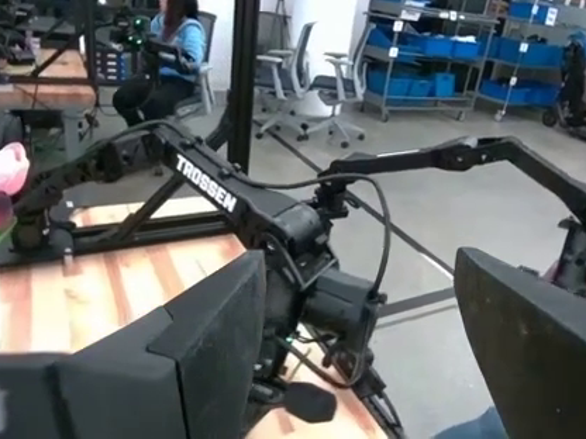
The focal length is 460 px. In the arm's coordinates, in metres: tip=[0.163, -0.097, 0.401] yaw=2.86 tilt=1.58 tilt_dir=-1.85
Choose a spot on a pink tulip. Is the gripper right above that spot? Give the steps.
Pink tulip: at (4, 172)
Going straight down, the gripper lands: below the image
Error right in the image ≈ -0.272 m
Error up in the image ≈ 0.270 m
Image right, in the arm's axes = (cos(yaw), sin(yaw)) = (cos(2.86), sin(2.86)) = (-0.961, 0.278)
Image up, in the arm's axes = (-sin(yaw), cos(yaw)) = (-0.278, -0.961)
Move = error right * image right + error up * image up = -0.272 * (-0.961, 0.278) + 0.270 * (-0.278, -0.961) = (0.186, -0.335) m
Target = tip + move = (0.163, -0.097) + (0.186, -0.335) = (0.349, -0.432) m
Length of the move = sqrt(0.186^2 + (-0.335)^2) = 0.383 m
Lined up (within 0.02 m)? 0.383 >= 0.02, so no
